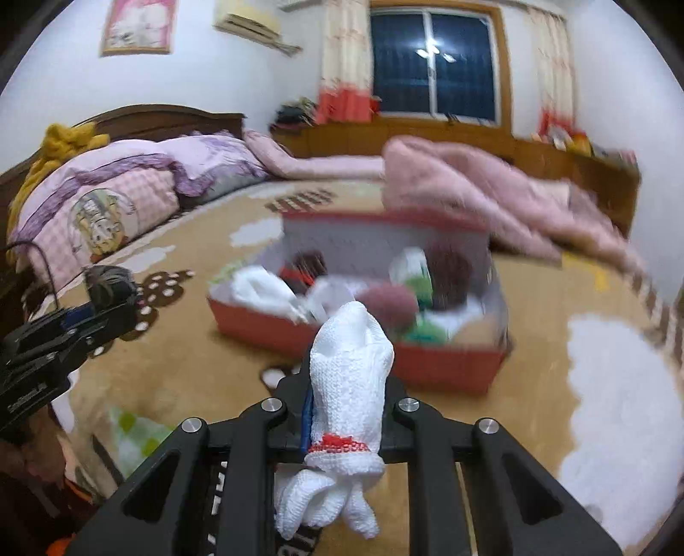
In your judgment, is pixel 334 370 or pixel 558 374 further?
pixel 558 374

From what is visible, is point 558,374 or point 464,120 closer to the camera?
point 558,374

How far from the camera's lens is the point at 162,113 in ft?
3.558

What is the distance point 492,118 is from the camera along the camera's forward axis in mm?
1949

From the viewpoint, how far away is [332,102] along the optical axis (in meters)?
2.093

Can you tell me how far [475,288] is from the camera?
30.5 centimetres

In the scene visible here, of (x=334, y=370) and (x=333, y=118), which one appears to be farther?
(x=333, y=118)

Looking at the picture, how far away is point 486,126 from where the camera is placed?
185.9cm

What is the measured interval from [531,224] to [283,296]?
0.498 m

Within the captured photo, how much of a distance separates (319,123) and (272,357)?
255.4cm

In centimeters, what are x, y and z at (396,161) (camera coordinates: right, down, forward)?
(10.9, -25.5, 48.4)

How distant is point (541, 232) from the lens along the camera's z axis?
16.57 inches

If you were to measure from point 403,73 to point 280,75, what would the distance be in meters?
1.310

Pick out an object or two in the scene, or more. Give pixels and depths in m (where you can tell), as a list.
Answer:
- red box (445, 368): 0.177 m
- red band (340, 445)

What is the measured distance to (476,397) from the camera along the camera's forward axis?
0.180 meters

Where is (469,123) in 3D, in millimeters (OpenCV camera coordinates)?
(1150, -1483, 1848)

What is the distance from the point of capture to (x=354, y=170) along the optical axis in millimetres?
1031

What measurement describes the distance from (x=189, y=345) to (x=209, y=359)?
3.9 centimetres
